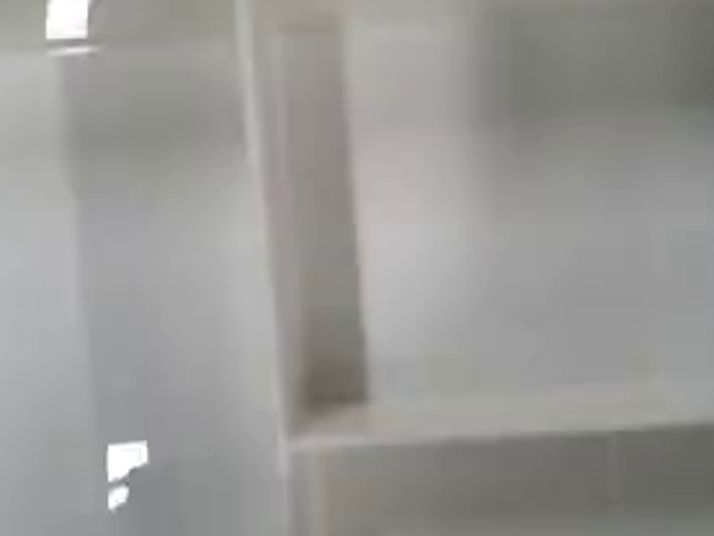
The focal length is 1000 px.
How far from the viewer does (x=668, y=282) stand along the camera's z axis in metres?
0.168

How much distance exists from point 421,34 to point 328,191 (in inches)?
1.20

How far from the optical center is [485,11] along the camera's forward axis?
0.168 meters

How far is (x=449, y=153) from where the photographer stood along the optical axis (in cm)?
16.9

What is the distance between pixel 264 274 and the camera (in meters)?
0.170

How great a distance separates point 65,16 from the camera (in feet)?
0.536

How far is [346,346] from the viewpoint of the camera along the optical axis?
0.556ft

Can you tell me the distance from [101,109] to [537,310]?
0.081 meters

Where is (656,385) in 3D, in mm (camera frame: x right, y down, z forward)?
(51, 20, 168)

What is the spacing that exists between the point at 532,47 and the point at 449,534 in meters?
0.084

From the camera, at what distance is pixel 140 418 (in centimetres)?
17.1

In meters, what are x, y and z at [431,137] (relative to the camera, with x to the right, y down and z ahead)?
(0.013, -0.022, 0.169)

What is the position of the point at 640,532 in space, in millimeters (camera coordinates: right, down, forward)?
(49, 45, 169)

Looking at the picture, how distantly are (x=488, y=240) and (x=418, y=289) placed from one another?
0.014m

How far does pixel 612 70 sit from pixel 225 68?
0.065 meters

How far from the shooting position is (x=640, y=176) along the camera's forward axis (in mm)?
168

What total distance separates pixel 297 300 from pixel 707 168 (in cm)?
7.2

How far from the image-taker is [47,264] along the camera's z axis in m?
0.171
